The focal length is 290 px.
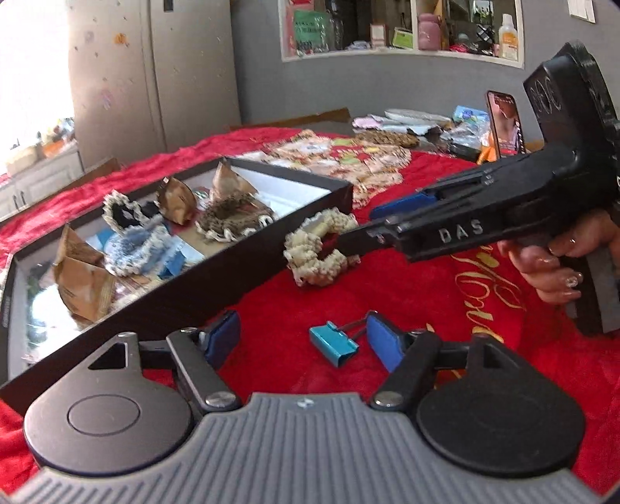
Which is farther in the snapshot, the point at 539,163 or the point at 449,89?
the point at 449,89

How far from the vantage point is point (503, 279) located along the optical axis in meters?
0.18

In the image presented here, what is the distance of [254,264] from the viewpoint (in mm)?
194

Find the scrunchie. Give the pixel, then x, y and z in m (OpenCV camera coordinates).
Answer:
(310, 252), at (0.003, 0.004, 0.192)

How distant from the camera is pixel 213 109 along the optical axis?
4.533 ft

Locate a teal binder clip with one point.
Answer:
(333, 343)

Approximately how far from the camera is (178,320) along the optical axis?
0.16m

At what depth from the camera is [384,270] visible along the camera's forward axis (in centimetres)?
21.1

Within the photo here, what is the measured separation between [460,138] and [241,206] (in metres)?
0.57

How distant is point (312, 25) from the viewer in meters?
1.03

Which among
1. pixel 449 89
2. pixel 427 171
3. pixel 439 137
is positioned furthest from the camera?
pixel 449 89

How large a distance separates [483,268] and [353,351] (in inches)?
5.18

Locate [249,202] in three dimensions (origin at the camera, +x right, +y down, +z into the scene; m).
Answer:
(-0.056, -0.043, 0.277)

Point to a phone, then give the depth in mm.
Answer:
(504, 120), 386 mm

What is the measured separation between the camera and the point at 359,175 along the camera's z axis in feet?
1.26

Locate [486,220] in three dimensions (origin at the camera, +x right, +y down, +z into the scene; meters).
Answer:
(0.085, -0.012, 0.118)

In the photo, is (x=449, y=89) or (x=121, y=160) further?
(x=121, y=160)

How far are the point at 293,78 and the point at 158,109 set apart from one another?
2.236 feet

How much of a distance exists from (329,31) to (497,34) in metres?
0.76

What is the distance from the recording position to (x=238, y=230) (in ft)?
0.80
